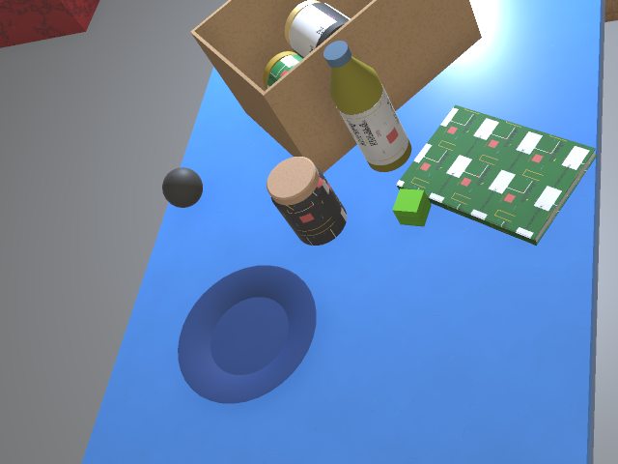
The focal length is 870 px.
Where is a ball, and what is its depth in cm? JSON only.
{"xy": [182, 188], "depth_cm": 119.0}
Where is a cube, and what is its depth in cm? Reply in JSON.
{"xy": [411, 207], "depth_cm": 103.4}
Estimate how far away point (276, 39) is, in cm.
124.8
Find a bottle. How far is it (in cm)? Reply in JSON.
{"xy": [366, 109], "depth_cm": 103.0}
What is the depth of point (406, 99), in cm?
117.4
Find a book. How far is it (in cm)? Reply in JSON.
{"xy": [498, 172], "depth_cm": 103.5}
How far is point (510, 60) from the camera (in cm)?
114.5
